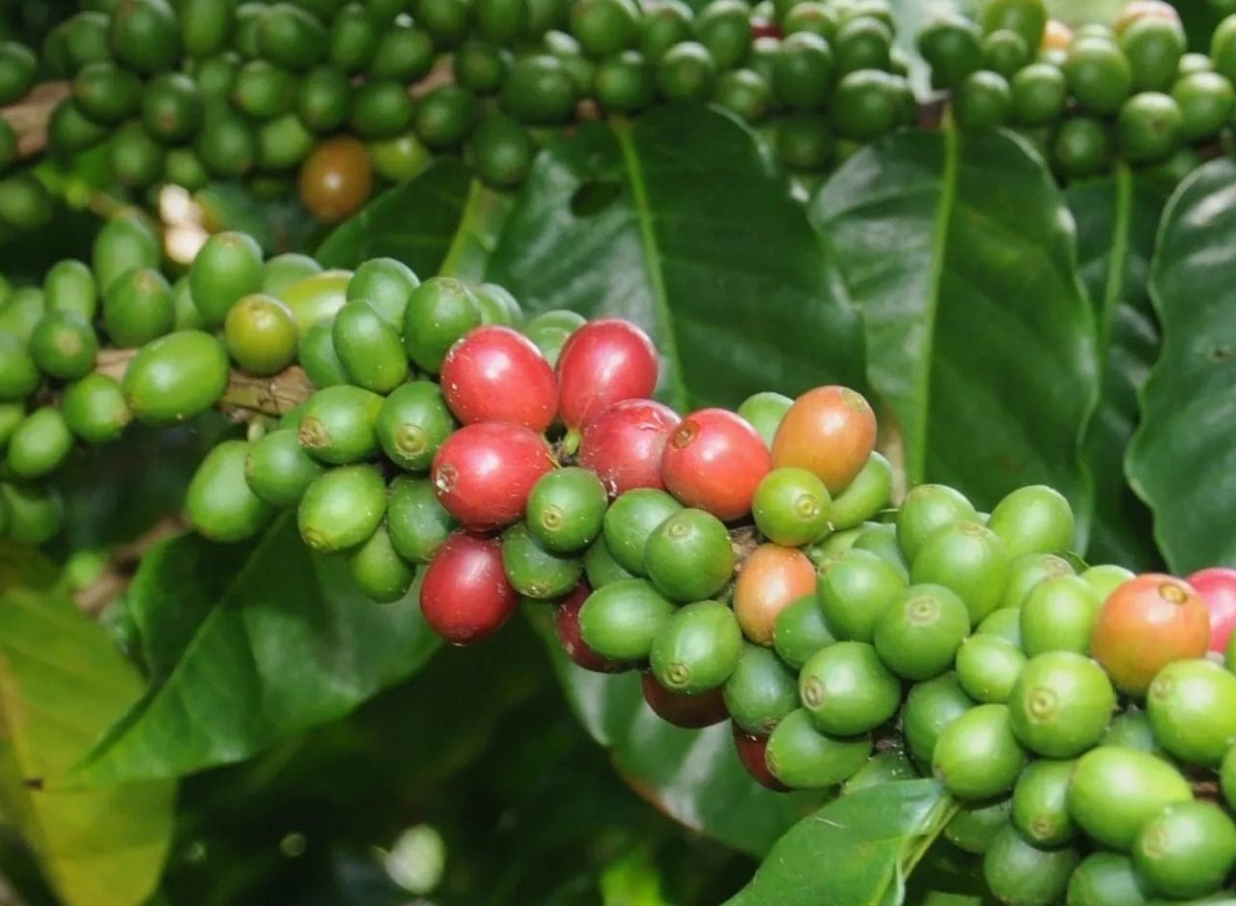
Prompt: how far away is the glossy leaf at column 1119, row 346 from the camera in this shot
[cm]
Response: 38.7 cm

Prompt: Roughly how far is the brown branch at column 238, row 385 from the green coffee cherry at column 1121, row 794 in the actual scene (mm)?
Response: 142 mm

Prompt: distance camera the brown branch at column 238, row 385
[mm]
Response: 305 mm

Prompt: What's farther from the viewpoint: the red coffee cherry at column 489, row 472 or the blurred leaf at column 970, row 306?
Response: the blurred leaf

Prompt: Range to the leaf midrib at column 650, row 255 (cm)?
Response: 37.4 cm

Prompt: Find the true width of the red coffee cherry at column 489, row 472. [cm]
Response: 1.3 cm

